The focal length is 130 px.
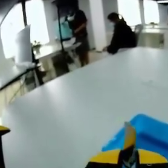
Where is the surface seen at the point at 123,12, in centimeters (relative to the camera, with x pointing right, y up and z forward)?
(127.9, 269.8, 410.4)

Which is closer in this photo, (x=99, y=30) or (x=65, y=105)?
(x=65, y=105)

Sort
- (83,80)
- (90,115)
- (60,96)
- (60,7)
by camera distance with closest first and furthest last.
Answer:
(90,115) < (60,96) < (83,80) < (60,7)

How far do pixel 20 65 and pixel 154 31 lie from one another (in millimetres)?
2697

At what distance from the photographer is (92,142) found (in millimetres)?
286

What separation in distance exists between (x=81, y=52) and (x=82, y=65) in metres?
0.250

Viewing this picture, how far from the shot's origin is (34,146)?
319 millimetres

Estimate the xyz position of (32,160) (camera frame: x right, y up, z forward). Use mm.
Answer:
(-153, -188, 275)

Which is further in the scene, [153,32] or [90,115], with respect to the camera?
[153,32]

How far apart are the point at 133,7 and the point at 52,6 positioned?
3.989 m

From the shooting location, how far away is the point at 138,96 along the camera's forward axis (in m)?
0.395

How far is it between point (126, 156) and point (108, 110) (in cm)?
29.6

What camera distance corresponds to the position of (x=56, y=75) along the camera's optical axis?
2586mm

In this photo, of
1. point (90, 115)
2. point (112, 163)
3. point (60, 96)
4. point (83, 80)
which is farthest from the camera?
point (83, 80)

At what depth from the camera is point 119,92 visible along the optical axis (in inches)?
17.83

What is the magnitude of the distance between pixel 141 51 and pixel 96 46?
329.6 centimetres

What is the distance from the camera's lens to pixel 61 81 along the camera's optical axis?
686mm

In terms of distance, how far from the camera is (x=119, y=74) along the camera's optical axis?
1.936 feet

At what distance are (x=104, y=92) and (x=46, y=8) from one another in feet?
13.724

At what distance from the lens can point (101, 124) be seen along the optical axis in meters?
0.333

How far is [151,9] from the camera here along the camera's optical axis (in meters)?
4.341

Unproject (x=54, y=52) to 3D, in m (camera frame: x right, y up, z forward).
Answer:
(-0.482, 0.463, 1.911)

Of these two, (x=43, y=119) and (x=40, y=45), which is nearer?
(x=43, y=119)
